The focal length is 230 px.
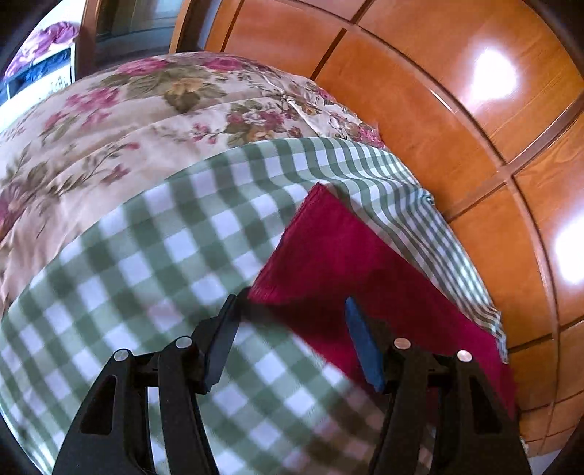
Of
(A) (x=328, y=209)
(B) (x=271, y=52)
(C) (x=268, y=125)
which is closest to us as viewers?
(A) (x=328, y=209)

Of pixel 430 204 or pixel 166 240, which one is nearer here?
pixel 166 240

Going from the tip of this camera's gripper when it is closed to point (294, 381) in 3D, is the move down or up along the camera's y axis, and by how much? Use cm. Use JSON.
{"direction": "down", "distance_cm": 4.2}

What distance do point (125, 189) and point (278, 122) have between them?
186 mm

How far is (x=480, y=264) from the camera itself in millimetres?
330

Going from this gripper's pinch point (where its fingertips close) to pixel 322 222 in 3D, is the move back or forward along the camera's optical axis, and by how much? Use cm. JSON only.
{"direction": "forward", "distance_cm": 3.8}

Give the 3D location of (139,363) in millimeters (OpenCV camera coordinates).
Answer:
(-61, 48, 65)

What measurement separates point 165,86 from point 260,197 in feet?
0.646

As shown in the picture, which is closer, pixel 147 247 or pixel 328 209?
pixel 147 247

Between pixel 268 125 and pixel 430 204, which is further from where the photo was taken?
pixel 430 204

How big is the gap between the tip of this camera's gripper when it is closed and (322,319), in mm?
25

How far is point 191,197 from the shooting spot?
12.9cm

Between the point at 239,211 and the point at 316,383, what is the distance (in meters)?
0.118

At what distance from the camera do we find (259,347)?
11.3cm

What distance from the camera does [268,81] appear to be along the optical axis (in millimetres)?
277

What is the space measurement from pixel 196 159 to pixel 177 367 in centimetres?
15.3

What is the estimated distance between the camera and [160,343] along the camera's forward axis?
0.091 m

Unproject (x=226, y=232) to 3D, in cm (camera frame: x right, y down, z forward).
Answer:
(-3.9, -0.6, 13.5)

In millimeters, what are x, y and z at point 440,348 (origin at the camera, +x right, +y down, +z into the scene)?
(145, 101, 163)

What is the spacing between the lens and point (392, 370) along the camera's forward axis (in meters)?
0.064

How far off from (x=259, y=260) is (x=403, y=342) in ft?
0.312

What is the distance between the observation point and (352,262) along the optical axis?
165 millimetres

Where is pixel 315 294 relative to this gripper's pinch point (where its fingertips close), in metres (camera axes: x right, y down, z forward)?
(0.016, -0.002, 0.010)

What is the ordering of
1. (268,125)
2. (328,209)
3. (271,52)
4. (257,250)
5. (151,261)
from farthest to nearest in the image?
1. (271,52)
2. (268,125)
3. (328,209)
4. (257,250)
5. (151,261)

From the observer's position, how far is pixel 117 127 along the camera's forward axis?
140 millimetres

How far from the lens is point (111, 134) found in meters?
0.135

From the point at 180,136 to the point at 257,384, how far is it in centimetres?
19.6
